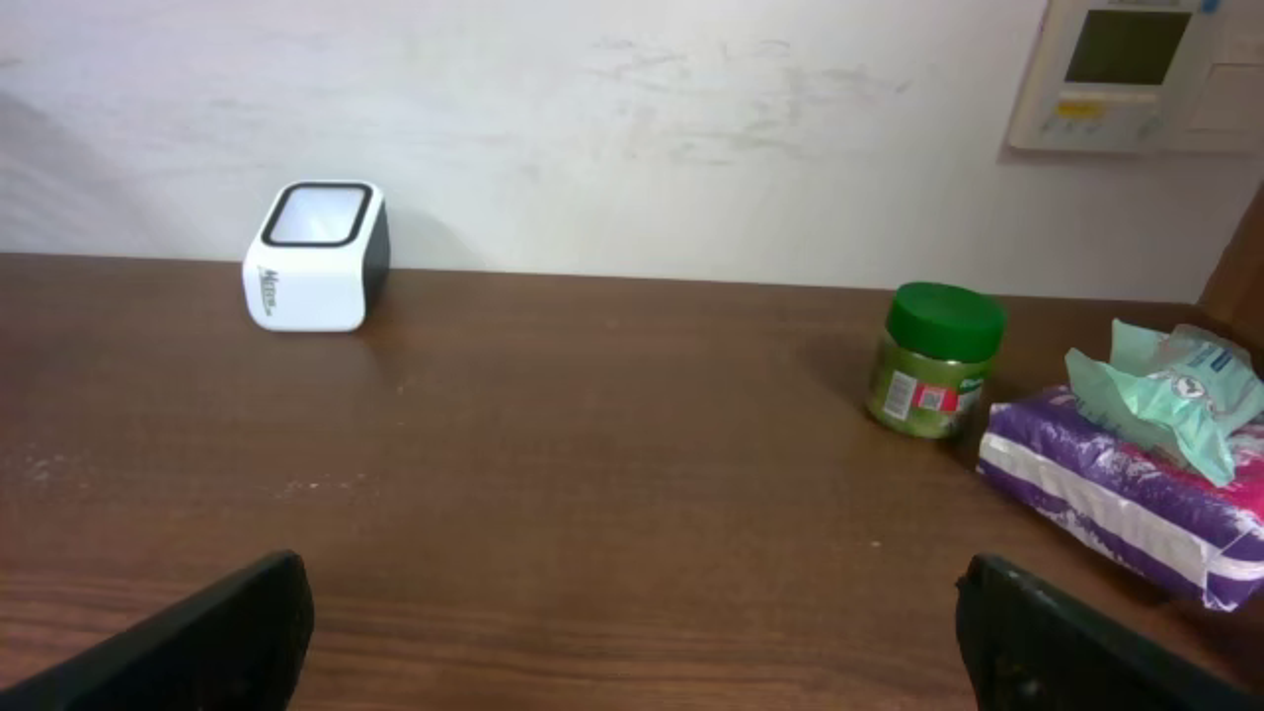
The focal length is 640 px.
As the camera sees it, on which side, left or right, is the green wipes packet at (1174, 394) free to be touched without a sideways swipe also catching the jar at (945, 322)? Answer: right
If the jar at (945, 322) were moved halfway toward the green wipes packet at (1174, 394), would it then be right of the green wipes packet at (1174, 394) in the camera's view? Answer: no
